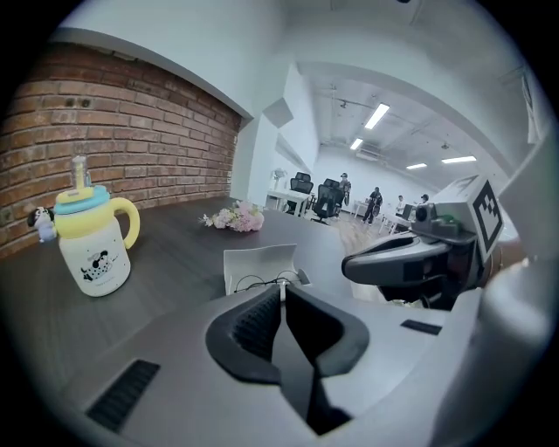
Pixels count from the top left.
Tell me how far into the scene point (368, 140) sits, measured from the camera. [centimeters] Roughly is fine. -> 394 centimeters
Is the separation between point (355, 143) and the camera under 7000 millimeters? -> yes
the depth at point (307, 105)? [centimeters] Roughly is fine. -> 212 centimeters
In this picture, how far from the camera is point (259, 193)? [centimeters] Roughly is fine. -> 133 centimeters
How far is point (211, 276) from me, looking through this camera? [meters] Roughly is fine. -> 0.23 meters
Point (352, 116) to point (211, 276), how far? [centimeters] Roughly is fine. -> 449 centimeters
